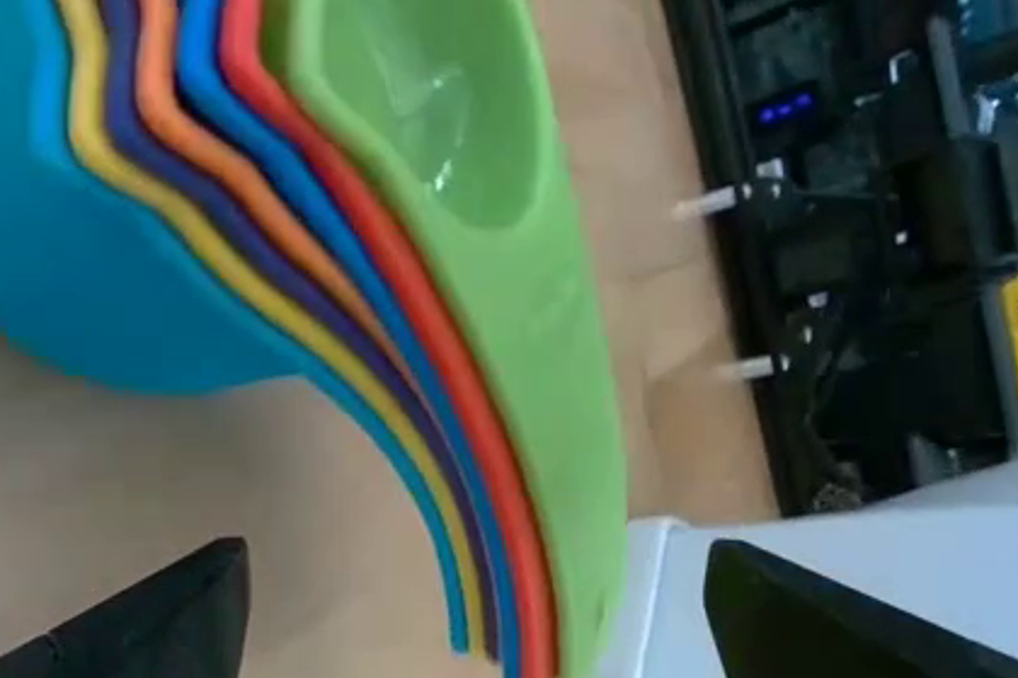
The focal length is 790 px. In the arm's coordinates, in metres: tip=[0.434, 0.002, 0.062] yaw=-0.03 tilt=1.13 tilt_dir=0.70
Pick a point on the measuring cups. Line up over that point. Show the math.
Measuring cups: pixel (323, 207)
Where the gripper would land: (167, 591)
Offset right in the picture: about -0.039 m (as if seen from straight overhead; perspective puts the point's pixel right of the landing spot)
Offset up in the picture: about 0.035 m
Picture right, in the arm's axes = (cos(yaw), sin(yaw)) = (cos(-0.03), sin(-0.03)) = (1.000, -0.030)
Picture up, in the arm's axes = (-sin(yaw), cos(yaw)) = (0.030, 1.000)
Move = offset right * picture right + offset up * picture up = -0.039 * (1.000, -0.030) + 0.035 * (0.030, 1.000) = (-0.038, 0.036) m
New position = tip + move = (0.434, 0.002) + (-0.038, 0.036) = (0.396, 0.038) m
Distance to move = sqrt((-0.038)^2 + 0.036^2) = 0.052 m
Lined up to begin with (within 0.02 m)? 0.052 >= 0.02, so no
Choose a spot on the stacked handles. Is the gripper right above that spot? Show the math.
Stacked handles: pixel (522, 640)
Where the gripper would land: (167, 591)
Offset right in the picture: about 0.019 m
Offset up in the picture: about -0.009 m
Picture right, in the arm's axes = (cos(yaw), sin(yaw)) = (cos(-0.03), sin(-0.03)) = (1.000, -0.030)
Picture up, in the arm's axes = (-sin(yaw), cos(yaw)) = (0.030, 1.000)
Move = offset right * picture right + offset up * picture up = 0.019 * (1.000, -0.030) + (-0.009) * (0.030, 1.000) = (0.019, -0.010) m
New position = tip + move = (0.434, 0.002) + (0.019, -0.010) = (0.453, -0.008) m
Distance to move = sqrt(0.019^2 + (-0.010)^2) = 0.021 m
Lined up (within 0.02 m)? 0.021 >= 0.02, so no
